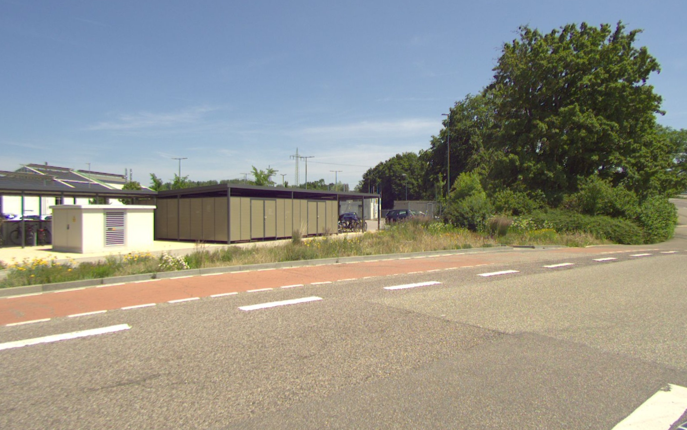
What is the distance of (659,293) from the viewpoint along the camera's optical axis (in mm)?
8311

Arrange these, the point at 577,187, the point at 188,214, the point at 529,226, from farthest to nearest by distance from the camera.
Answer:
the point at 577,187 > the point at 188,214 > the point at 529,226

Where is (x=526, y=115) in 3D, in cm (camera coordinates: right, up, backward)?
(1198, 626, -2897)

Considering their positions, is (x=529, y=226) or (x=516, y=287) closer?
(x=516, y=287)

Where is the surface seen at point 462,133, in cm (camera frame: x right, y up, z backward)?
(1445, 947, -5376)

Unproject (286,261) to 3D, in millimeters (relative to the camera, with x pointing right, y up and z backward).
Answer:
(-1501, -1162, -11544)

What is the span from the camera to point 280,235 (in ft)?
80.2

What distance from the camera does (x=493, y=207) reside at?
2591cm

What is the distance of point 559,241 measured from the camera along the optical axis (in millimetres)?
20991

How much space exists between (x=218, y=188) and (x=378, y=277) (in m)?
14.1

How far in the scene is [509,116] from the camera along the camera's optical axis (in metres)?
35.0

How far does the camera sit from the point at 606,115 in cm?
2665

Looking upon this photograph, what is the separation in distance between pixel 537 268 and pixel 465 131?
43955mm

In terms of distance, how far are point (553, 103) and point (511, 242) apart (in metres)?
16.2

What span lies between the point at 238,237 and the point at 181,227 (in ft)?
11.9

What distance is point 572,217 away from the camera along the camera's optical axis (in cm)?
2399

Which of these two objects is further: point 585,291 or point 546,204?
point 546,204

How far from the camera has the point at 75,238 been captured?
1680 cm

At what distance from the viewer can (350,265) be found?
11.7 meters

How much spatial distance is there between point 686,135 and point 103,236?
4835 cm

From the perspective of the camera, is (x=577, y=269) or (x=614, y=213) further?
(x=614, y=213)

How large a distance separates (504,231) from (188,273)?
16.1 metres

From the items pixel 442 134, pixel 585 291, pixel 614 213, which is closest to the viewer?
pixel 585 291
